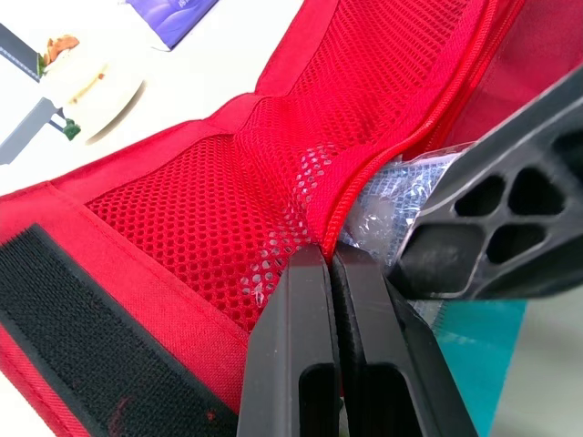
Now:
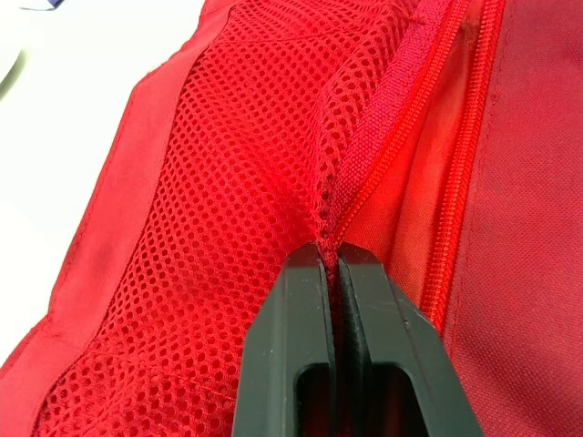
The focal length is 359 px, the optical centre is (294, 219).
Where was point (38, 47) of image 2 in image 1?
[150, 81]
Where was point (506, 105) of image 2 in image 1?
hidden
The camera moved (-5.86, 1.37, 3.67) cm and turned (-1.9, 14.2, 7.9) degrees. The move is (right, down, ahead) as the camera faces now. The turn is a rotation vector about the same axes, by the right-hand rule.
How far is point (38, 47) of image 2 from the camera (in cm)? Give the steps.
In image 1: (150, 81)
Lens distortion: small
Corrected for the turn = (150, 81) rotated by (1.9, -14.2, -7.9) degrees = (7, 76)
Parallax in x = 7 - 38 = -31 px
Pixels from centre = 7 - 294 = -287 px
Depth = (focal length · move right - pixels from centre · move ahead) / parallax = (359 · (-5.86) - (-287) · 3.67) / (-31) = (-2103.74 - (-1053.29)) / (-31) = -1050.45 / (-31) = 33.9 cm
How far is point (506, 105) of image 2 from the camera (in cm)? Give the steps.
In image 1: hidden, so can't triangulate
Estimated depth ≈ 11.0 cm
